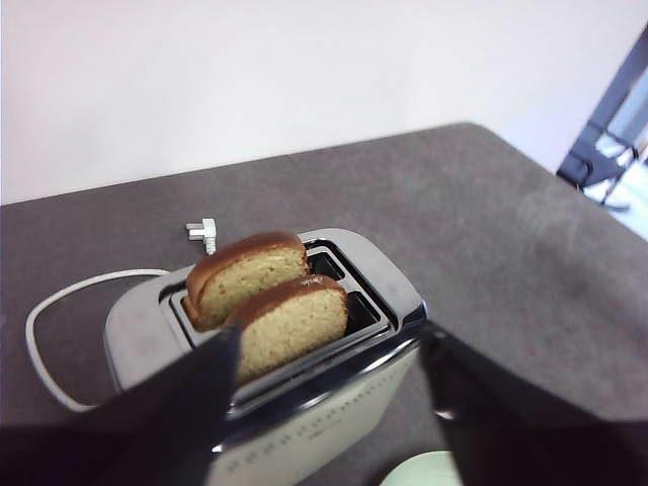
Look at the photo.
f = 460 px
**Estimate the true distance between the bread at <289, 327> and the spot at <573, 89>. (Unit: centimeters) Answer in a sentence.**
The actual distance between the bread at <289, 327> and the spot at <573, 89> is close to 131.3 cm.

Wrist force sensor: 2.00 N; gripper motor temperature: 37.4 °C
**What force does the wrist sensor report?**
2.00 N

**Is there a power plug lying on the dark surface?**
Yes, it is

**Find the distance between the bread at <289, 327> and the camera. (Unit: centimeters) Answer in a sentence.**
Looking through the camera, the bread at <289, 327> is about 32.7 cm away.

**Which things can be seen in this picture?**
Toaster, bread, plug, cable, tabletop, wall, part of a pale green round item, gripper fingers

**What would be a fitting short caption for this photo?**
Bread slices in a toaster

